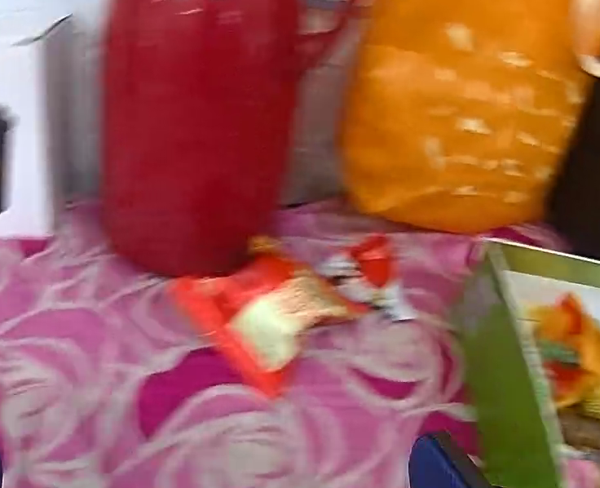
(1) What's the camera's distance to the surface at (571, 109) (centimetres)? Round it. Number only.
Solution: 39
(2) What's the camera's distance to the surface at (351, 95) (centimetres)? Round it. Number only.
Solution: 32
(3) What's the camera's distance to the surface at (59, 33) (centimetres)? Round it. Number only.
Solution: 30
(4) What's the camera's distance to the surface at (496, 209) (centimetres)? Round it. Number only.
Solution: 42
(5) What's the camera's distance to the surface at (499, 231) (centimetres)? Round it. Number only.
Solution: 44
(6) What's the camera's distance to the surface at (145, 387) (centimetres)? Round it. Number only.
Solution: 25
